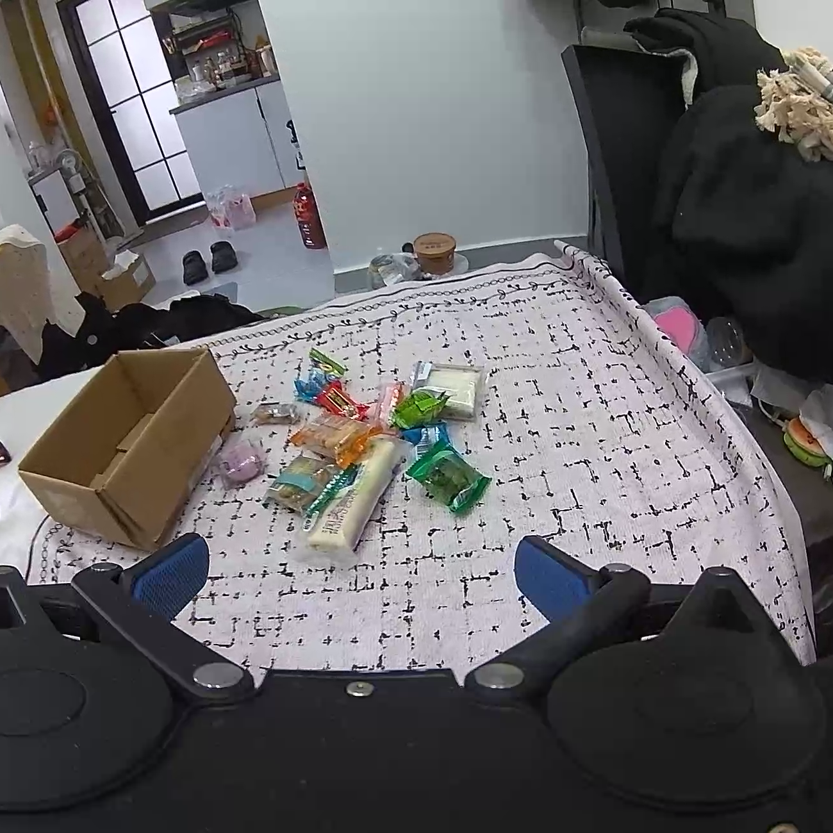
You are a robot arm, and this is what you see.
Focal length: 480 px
Relative to the patterned cloth at (608, 449), is the camera's pointing error a leftward one?
yes
Suppose you stand behind the camera facing the same way. Which shoulder, right or left, is the patterned cloth at (608, 449) closer to?
right
Suppose the cardboard box at (173, 397) gets bumped leftward in the photo. Does that move it toward the centre?
no
